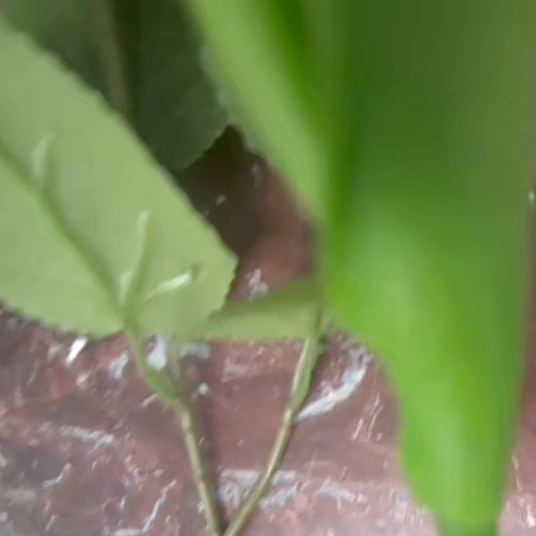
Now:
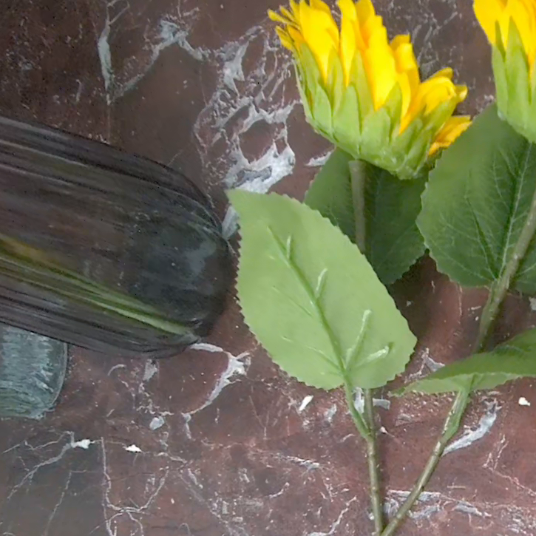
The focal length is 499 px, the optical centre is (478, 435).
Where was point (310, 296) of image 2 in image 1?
[27, 186]
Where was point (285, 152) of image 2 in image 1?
out of view
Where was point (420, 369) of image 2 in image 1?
[246, 301]
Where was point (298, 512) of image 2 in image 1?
[91, 504]
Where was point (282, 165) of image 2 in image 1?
out of view
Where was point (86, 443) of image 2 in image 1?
out of view
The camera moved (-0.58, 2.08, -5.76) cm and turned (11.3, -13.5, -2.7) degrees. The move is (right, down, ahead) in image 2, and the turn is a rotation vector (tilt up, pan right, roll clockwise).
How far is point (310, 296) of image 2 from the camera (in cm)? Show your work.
In image 1: (27, 186)
Lens distortion: small, but non-square pixels can throw off triangulation
Estimated depth ≈ 21.6 cm
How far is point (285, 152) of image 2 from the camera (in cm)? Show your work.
In image 1: out of view, so can't triangulate
Estimated depth ≈ 27.8 cm
